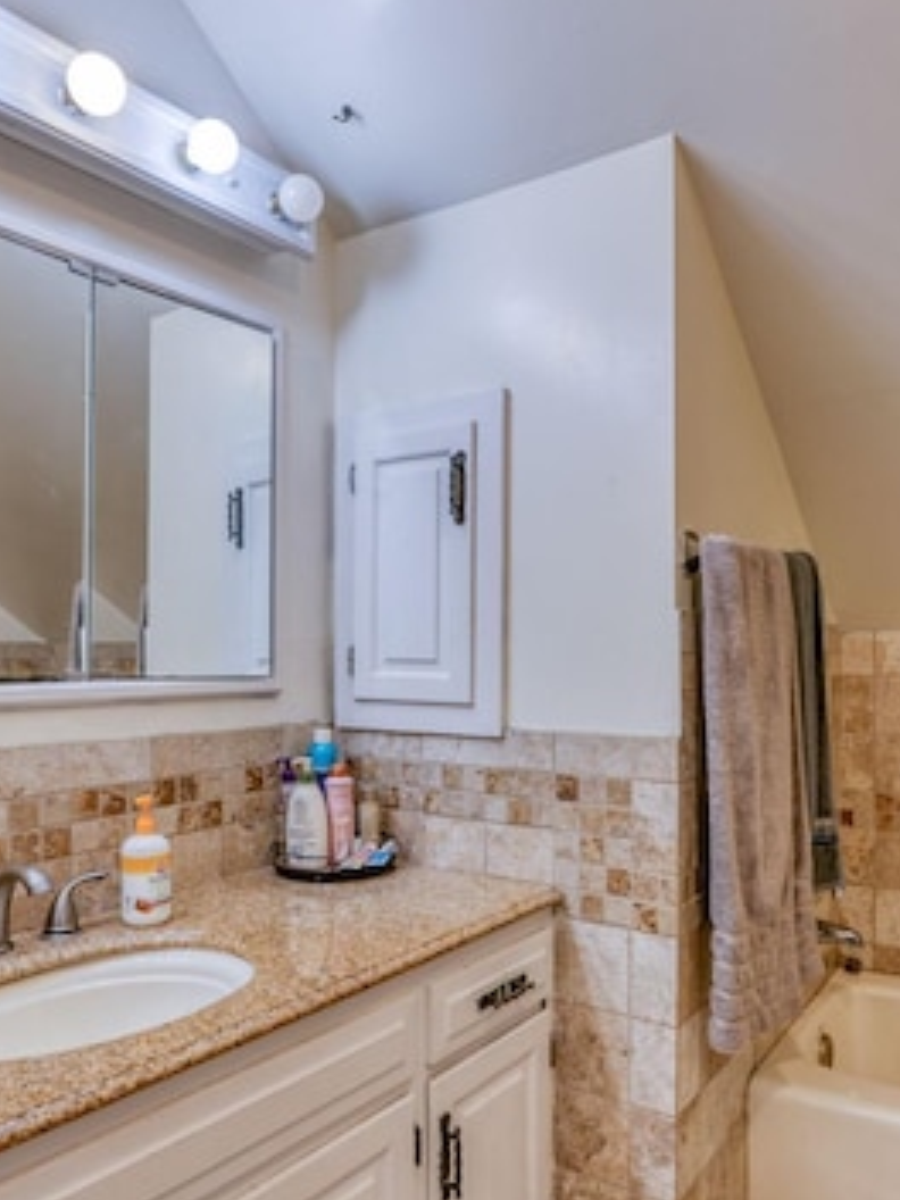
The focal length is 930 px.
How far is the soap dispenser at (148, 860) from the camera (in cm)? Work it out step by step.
Endpoints: (142, 794), (147, 927)
Actual span ≈ 21.9 cm
Span in the image = √((147 - 142)² + (927 - 794)²) = 133 px
Depth = focal length · actual span / span in the image = 930 · 21.9 / 133 = 153.1 cm
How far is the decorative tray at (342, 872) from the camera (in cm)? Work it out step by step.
Endpoints: (275, 874), (397, 866)
Actual span ≈ 23.7 cm
Span in the image = √((397 - 275)² + (874 - 866)²) = 122 px
Depth = focal length · actual span / span in the image = 930 · 23.7 / 122 = 180.7 cm
